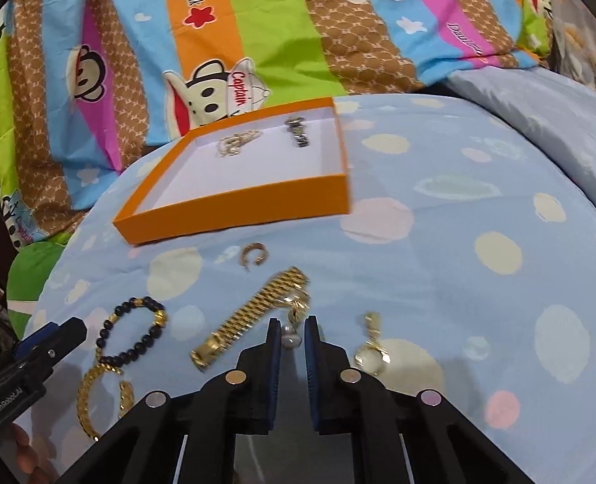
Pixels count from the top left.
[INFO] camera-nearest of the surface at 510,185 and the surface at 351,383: The surface at 351,383
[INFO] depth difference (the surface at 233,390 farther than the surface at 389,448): 1 inch
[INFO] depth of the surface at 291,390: 4 inches
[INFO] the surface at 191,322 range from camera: 6 inches
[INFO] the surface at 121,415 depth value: 4 inches
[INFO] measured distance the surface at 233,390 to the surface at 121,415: 5 inches
